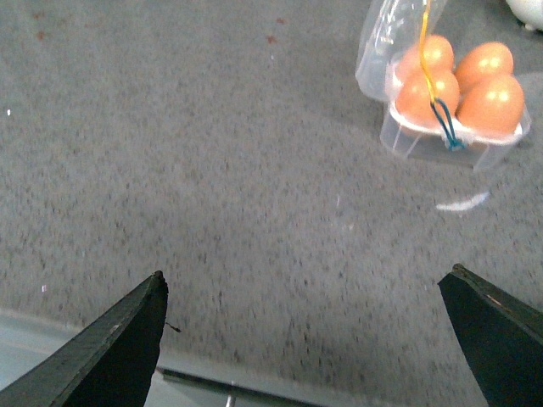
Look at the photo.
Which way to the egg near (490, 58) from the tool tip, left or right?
right
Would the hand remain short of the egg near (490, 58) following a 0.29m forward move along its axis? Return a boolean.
false
